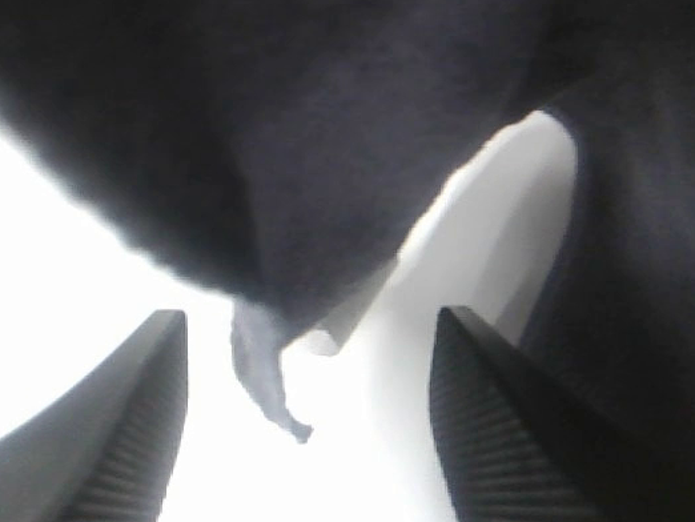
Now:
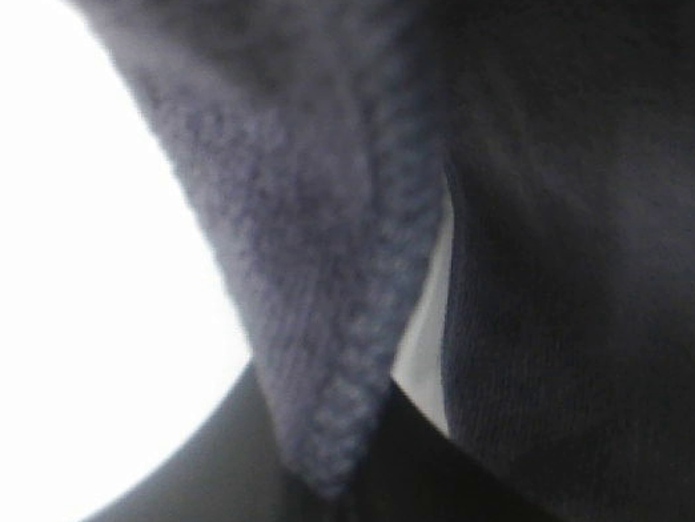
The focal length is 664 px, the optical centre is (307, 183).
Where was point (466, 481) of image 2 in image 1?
on the gripper
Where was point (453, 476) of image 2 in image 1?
on the gripper
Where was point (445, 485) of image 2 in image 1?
on the gripper
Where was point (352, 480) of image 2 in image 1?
on the gripper
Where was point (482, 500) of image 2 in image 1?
on the gripper
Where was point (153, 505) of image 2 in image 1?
on the gripper
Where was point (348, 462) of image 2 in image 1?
on the gripper
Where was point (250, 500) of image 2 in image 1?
on the gripper
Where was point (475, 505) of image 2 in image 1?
on the gripper
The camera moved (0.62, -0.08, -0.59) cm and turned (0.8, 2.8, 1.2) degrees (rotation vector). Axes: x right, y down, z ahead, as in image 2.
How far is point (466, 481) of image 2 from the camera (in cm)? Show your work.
Match in image 1: it moves with the camera, so can't triangulate
Depth ≈ 6.8 cm
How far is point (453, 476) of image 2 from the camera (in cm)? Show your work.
Match in image 1: it moves with the camera, so can't triangulate
Depth ≈ 6.9 cm
